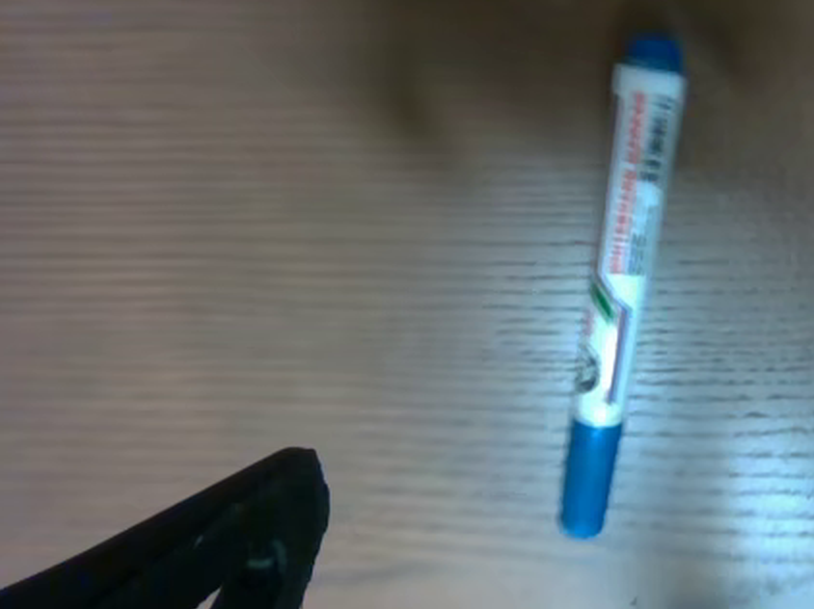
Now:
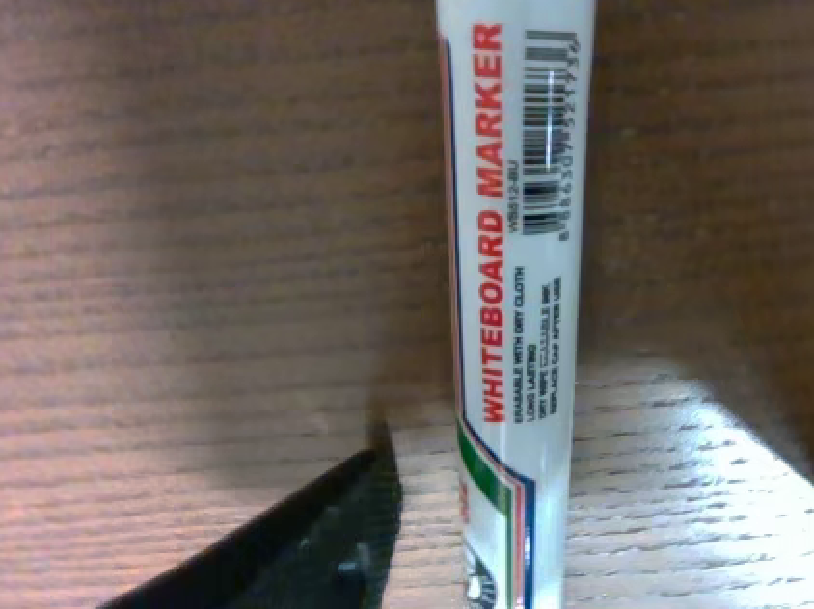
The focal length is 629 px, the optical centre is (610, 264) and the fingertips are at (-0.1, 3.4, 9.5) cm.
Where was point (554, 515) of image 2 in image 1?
[634, 334]
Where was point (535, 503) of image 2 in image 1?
[627, 321]
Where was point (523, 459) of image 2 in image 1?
[625, 296]
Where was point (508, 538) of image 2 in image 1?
[611, 341]
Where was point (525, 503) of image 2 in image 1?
[623, 321]
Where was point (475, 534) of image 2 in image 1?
[593, 340]
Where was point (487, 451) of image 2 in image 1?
[606, 291]
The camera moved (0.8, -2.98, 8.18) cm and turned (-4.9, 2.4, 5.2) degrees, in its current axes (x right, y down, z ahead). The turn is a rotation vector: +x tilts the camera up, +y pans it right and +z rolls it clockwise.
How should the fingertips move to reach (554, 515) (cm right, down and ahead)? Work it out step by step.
Match in image 1: (634, 334)
Lens distortion: small
With the camera's turn undone = (634, 334) rotated by (4.9, -2.4, -5.2) degrees = (611, 279)
Shift in y = 279 - 515 = -236 px
Pixels from centre = 279 - 264 = 15 px
Depth = (focal length · move down - pixels from centre · move ahead) / shift = (629 · (-2.98) - 15 · 8.18) / (-236) = (-1874.42 - 122.7) / (-236) = -1997.12 / (-236) = 8.5 cm
Right of the camera = (x - centre x) · depth / focal length = (554 - 610) · 8.5 / 629 = -0.8 cm
Down from the camera = (y - centre y) · depth / focal length = (515 - 264) · 8.5 / 629 = 3.4 cm
From the fingertips = (right, down, depth) - fingertips = (-0.8, 3.4, 8.5) - (-0.1, 3.4, 9.5) = (-0.7, 0.0, -1.0) cm
Between the fingers? yes
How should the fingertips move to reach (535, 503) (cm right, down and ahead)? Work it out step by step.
Match in image 1: (627, 321)
Lens distortion: small
With the camera's turn undone = (627, 321) rotated by (4.9, -2.4, -5.2) degrees = (603, 267)
Shift in y = 267 - 503 = -236 px
Pixels from centre = 267 - 264 = 3 px
Depth = (focal length · move down - pixels from centre · move ahead) / shift = (629 · (-2.98) - 3 · 8.18) / (-236) = (-1874.42 - 24.54) / (-236) = -1898.96 / (-236) = 8.0 cm
Right of the camera = (x - centre x) · depth / focal length = (535 - 610) · 8.0 / 629 = -1.0 cm
Down from the camera = (y - centre y) · depth / focal length = (503 - 264) · 8.0 / 629 = 3.0 cm
From the fingertips = (right, down, depth) - fingertips = (-1.0, 3.0, 8.0) - (-0.1, 3.4, 9.5) = (-0.9, -0.4, -1.5) cm
Between the fingers? yes
